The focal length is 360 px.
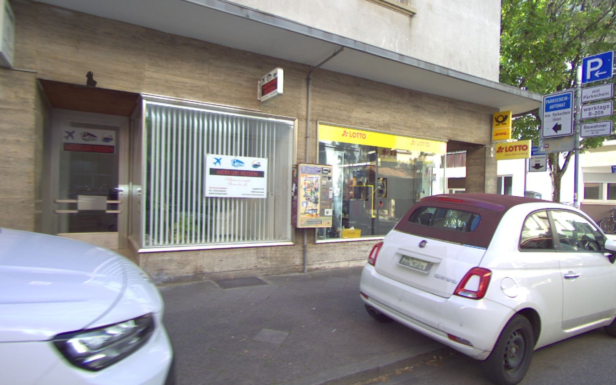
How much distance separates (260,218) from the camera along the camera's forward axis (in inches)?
274

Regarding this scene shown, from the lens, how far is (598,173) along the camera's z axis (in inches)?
711

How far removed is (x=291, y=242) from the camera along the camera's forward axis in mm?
6152

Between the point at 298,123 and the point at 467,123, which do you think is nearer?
the point at 298,123

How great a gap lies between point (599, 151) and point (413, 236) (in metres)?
18.9

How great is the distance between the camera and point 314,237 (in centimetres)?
636

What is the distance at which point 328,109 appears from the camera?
6.49m

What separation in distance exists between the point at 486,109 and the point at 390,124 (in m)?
3.32

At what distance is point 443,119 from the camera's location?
8.20 metres

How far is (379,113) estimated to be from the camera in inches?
285

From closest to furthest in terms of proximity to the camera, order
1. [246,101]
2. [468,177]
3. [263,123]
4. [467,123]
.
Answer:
[246,101] → [263,123] → [467,123] → [468,177]

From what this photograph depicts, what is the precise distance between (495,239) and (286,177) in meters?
3.81

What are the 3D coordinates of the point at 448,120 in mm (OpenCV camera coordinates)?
(3216, -1581, 8294)

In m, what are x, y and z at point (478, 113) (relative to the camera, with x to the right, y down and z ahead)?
(4.16, -1.86, 8.85)

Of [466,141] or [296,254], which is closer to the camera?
[296,254]

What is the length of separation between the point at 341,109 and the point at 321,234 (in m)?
2.27

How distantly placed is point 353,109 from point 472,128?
12.1 feet

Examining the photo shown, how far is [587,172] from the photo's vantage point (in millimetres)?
18155

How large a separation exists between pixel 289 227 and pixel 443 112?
4.64 meters

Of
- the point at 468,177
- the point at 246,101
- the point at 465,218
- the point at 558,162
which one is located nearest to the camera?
the point at 465,218

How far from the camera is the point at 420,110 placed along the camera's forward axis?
7.83 meters

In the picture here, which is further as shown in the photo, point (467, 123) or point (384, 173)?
point (467, 123)

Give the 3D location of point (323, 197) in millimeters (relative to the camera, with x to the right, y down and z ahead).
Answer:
(254, 78, 6056)
